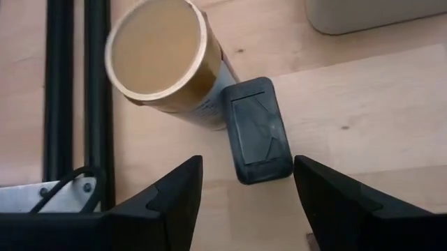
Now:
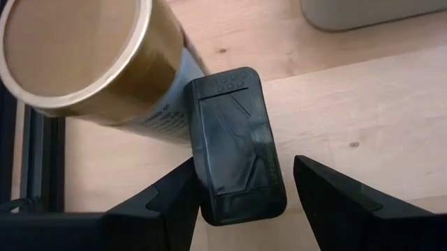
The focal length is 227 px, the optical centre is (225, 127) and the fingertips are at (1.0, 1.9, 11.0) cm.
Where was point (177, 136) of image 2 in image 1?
[209, 121]
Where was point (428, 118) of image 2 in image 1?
[406, 108]
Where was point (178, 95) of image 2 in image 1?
[215, 93]
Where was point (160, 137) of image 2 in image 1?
[197, 121]
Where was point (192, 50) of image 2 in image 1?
[226, 62]
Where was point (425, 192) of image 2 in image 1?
[401, 164]
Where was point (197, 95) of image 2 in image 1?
[230, 97]
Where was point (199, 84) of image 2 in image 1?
[231, 90]
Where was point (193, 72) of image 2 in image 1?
[227, 78]
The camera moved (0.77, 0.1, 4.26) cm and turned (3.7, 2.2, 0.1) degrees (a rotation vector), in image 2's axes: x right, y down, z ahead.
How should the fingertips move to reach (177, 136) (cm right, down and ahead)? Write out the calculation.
In image 1: (209, 121)
Lens distortion: small
Corrected for the turn = (209, 121) rotated by (-3.7, -2.2, -0.1) degrees = (200, 136)
Parallax in x = 200 − 177 = 23 px
Pixels from centre = 200 − 225 = -25 px
Depth = (focal length × move right − pixels from centre × move ahead) ÷ parallax = (227 × 0.77 − (-25) × 4.26) ÷ 23 = (174.79 − (-106.5)) ÷ 23 = 281.29 ÷ 23 = 12.2 cm
Right of the camera = (x − centre x) × depth ÷ focal length = (177 − 225) × 12.2 ÷ 227 = -2.6 cm
Down from the camera = (y − centre y) × depth ÷ focal length = (136 − 127) × 12.2 ÷ 227 = 0.5 cm
From the fingertips = (right, down, depth) − fingertips = (-2.6, 0.5, 12.2) − (1.0, 1.9, 11.0) = (-3.6, -1.4, 1.2) cm
If I closed now, would that point be between the fingertips? no
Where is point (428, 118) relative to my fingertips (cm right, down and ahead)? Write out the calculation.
In image 1: (406, 108)
Lens distortion: small
Corrected for the turn = (406, 108) rotated by (-3.7, -2.2, -0.1) degrees = (392, 123)
Parallax in x = 392 − 428 = -36 px
Pixels from centre = 392 − 225 = 167 px
Depth = (focal length × move right − pixels from centre × move ahead) ÷ parallax = (227 × 0.77 − 167 × 4.26) ÷ (-36) = (174.79 − 711.42) ÷ (-36) = -536.63 ÷ (-36) = 14.9 cm
Right of the camera ≈ 13.5 cm
Down from the camera ≈ -0.6 cm
From the fingertips = (right, down, depth) − fingertips = (13.5, -0.6, 14.9) − (1.0, 1.9, 11.0) = (12.5, -2.5, 3.9) cm
If I closed now, would that point be between the fingertips? no
